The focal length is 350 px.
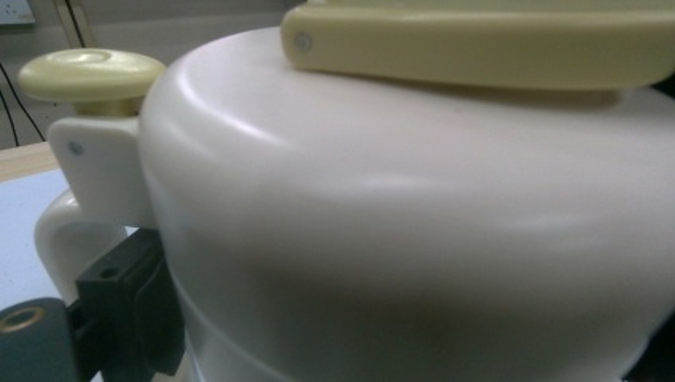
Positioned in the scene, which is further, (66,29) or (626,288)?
(66,29)

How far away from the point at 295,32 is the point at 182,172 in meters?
0.032

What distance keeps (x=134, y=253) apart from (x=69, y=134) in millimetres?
29

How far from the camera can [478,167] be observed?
1.78 inches

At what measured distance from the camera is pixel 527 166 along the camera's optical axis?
0.148 ft

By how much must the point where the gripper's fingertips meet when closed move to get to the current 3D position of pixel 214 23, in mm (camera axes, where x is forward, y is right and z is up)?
(1165, -470, 634)

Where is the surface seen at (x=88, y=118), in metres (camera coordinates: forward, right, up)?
(0.070, -0.051, 0.015)

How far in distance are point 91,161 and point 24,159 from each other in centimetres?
28.5

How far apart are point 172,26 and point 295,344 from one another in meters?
1.409

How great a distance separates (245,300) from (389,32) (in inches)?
1.89

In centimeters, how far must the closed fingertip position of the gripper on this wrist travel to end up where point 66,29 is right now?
130.8

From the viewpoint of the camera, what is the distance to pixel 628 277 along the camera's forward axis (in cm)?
4.1

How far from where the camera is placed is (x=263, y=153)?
0.048m

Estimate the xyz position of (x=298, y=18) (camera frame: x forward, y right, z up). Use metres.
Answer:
(0.061, -0.007, 0.031)

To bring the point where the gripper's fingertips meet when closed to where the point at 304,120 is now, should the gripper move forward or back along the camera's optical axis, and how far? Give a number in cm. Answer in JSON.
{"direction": "back", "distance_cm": 6.1}

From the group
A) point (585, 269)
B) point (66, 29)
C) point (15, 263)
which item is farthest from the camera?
point (66, 29)

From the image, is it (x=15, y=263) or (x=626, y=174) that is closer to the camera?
(x=626, y=174)

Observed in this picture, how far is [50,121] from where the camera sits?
109.1 centimetres

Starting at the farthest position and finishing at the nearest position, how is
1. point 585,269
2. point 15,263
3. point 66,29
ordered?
point 66,29
point 15,263
point 585,269

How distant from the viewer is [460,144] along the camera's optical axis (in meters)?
0.048

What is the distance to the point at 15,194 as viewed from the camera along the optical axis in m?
0.202

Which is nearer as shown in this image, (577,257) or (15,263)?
(577,257)

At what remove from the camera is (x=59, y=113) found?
1101 millimetres

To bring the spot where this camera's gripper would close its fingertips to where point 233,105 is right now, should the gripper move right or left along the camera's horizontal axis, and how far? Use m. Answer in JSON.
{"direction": "left", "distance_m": 0.027}

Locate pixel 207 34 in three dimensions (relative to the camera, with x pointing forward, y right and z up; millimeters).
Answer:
(1283, -485, 587)

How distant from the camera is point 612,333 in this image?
1.73 inches
